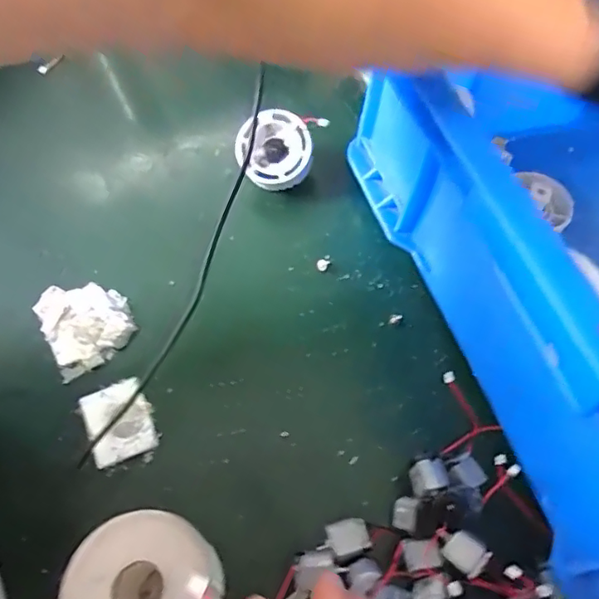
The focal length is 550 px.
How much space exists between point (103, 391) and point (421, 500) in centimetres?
20.0

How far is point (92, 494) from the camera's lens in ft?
1.021

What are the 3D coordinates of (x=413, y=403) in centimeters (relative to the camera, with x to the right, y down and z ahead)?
(7.2, 6.6, 34.4)

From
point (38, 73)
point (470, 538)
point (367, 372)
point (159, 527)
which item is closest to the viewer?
point (159, 527)

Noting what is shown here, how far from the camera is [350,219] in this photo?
410 millimetres

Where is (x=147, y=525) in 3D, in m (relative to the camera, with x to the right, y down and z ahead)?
(-0.069, 0.102, 0.247)

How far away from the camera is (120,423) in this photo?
327mm

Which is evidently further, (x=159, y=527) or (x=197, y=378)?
(x=197, y=378)

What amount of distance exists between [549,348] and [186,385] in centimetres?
21.3

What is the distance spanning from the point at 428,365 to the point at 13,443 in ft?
0.844

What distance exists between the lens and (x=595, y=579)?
261 mm

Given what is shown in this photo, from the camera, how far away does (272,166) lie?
40.8 cm

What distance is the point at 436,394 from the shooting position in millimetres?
345

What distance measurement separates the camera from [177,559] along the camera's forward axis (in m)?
0.241

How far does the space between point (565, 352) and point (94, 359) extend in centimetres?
27.1

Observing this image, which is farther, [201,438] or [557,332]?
[201,438]

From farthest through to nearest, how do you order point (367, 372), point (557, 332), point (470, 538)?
point (367, 372) > point (470, 538) > point (557, 332)

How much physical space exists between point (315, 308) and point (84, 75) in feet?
1.011

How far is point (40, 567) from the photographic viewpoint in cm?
29.1

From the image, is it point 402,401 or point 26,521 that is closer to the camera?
point 26,521

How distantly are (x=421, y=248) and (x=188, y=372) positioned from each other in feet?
0.568

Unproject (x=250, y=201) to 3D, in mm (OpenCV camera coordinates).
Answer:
(-38, -76, 424)

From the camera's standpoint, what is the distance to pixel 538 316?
0.232m
